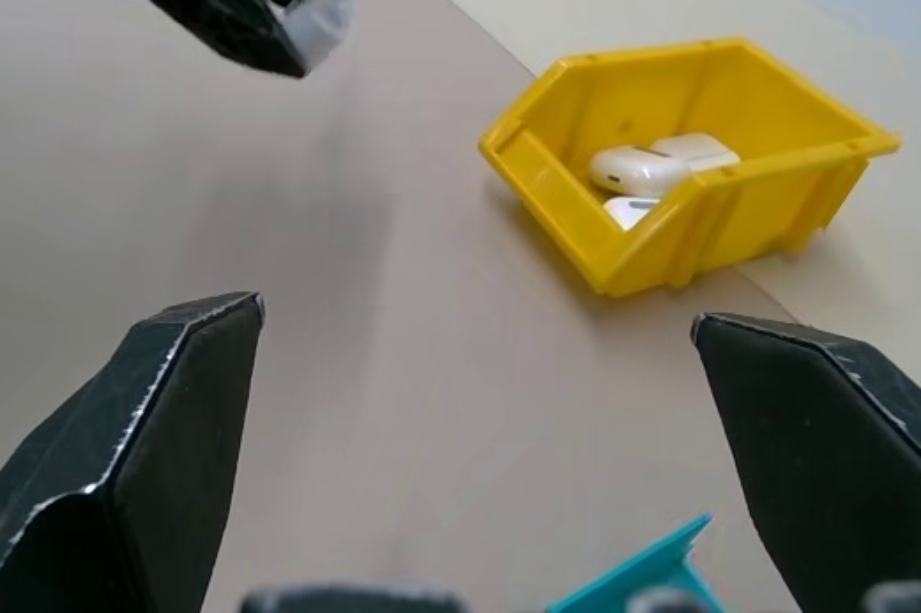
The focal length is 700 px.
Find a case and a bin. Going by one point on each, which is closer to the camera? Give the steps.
Case: pixel (320, 2), depth ≈ 28.2 cm
Bin: pixel (725, 216), depth ≈ 31.6 cm
Compare the depths: 28.2 < 31.6
Closer: case
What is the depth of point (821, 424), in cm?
7.3
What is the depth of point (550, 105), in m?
0.366
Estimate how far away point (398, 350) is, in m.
0.294
